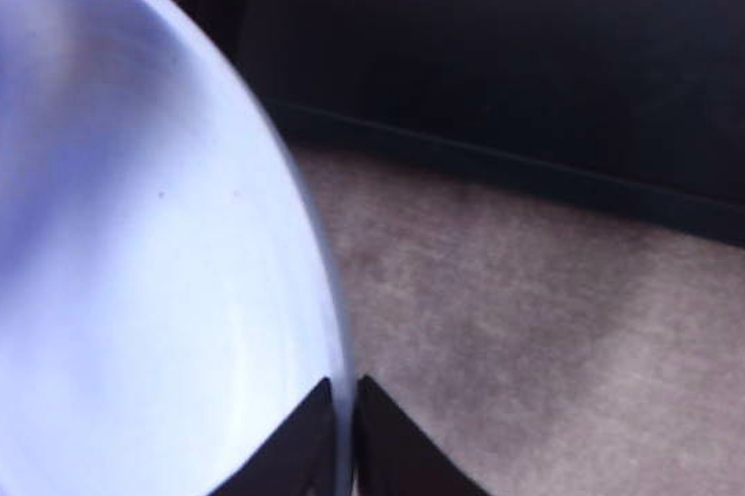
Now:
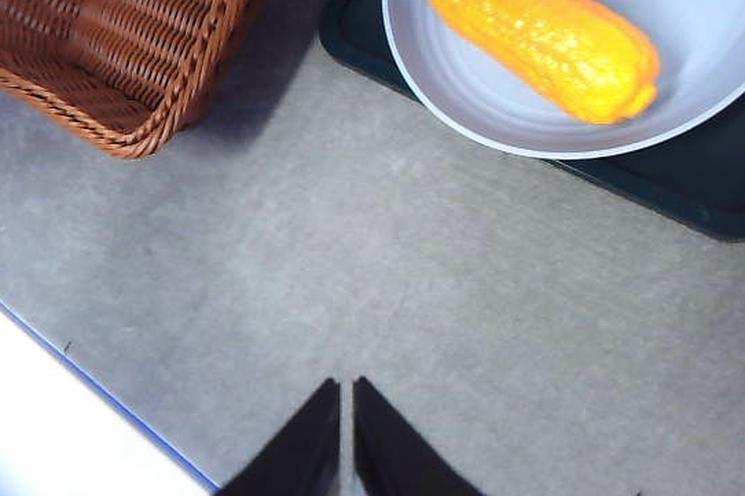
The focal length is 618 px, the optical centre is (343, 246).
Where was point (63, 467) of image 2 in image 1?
out of view
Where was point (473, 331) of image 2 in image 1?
hidden
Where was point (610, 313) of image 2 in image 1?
[696, 437]
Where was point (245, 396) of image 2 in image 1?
out of view
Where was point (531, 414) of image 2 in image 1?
out of view
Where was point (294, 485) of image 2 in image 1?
on the gripper
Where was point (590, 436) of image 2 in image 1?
out of view
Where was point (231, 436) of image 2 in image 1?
out of view
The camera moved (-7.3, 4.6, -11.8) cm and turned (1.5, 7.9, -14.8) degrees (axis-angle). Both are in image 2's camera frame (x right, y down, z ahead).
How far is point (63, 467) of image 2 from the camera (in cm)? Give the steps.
Same point in image 1: out of view, so can't triangulate
Depth by eye ≈ 39.9 cm
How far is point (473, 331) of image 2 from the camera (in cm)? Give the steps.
Same point in image 1: hidden, so can't triangulate
Depth by eye ≈ 32.2 cm
